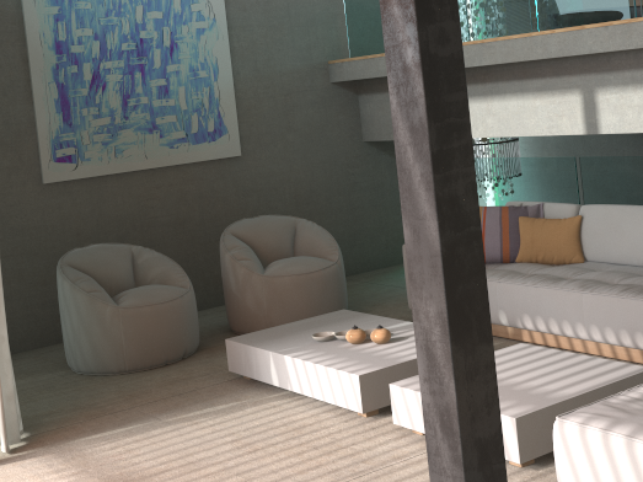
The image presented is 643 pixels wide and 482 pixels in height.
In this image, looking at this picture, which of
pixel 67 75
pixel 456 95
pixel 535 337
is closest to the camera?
pixel 456 95

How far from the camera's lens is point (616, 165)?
322 inches

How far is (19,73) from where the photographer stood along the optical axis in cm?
823

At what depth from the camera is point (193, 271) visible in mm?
9147

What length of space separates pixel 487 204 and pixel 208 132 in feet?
8.22

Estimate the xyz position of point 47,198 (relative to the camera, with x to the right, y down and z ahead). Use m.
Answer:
(-2.09, -0.33, 8.43)

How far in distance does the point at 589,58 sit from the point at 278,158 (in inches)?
121

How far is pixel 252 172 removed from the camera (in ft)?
30.8

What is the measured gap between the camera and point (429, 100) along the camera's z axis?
2.27m

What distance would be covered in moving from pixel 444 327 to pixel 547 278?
4578 millimetres

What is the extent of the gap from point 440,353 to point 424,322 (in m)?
0.08

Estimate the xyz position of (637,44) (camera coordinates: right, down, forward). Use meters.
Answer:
(2.03, -1.25, 6.81)

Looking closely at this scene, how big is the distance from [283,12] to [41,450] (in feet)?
15.8

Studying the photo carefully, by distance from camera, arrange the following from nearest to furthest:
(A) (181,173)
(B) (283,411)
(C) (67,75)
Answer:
(B) (283,411) < (C) (67,75) < (A) (181,173)

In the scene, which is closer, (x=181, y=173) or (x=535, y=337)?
(x=535, y=337)

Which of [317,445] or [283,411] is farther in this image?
[283,411]

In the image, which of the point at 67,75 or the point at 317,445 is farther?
the point at 67,75

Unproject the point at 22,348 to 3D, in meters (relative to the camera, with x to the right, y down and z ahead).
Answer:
(-2.24, 0.79, 8.41)

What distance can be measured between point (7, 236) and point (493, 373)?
21.2 ft

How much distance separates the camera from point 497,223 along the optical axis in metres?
7.52

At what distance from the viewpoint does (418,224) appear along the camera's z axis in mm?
2353

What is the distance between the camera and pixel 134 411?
6458mm

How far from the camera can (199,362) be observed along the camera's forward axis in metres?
7.44
